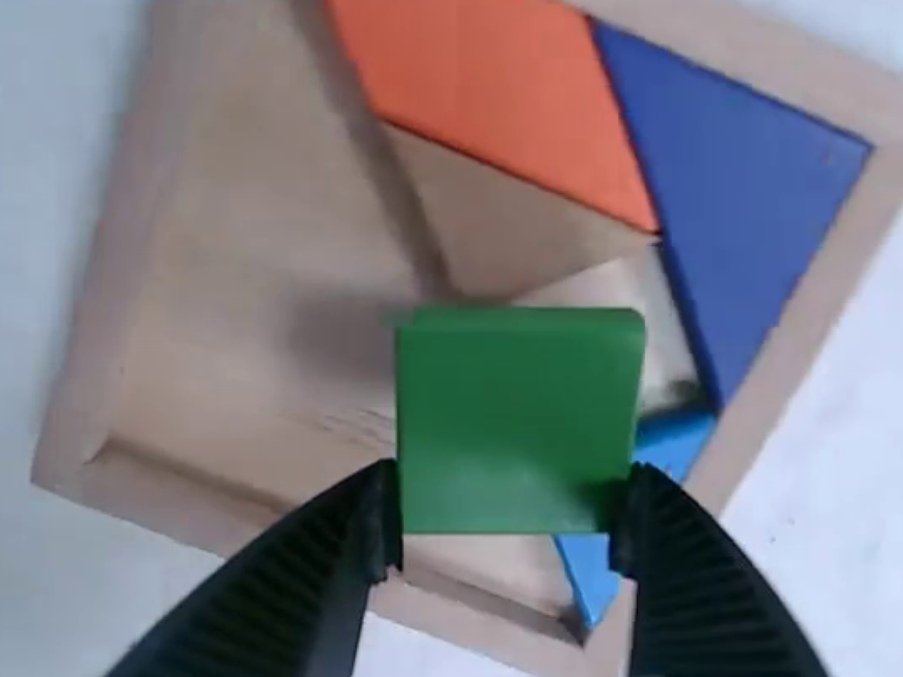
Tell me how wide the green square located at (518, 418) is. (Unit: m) 0.036
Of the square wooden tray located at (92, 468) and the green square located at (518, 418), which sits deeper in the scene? square wooden tray
